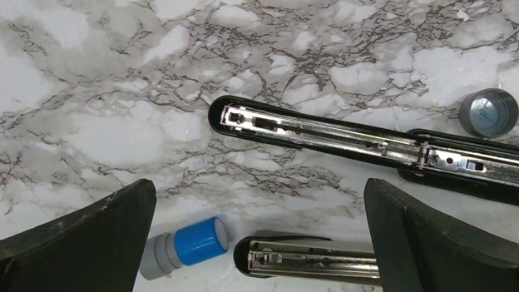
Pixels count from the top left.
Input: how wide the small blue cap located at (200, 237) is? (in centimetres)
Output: Close to 2.5 cm.
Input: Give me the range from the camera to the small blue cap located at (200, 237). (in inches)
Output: Around 9.7 in.
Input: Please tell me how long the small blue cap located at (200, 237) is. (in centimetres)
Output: It measures roughly 3.6 cm.
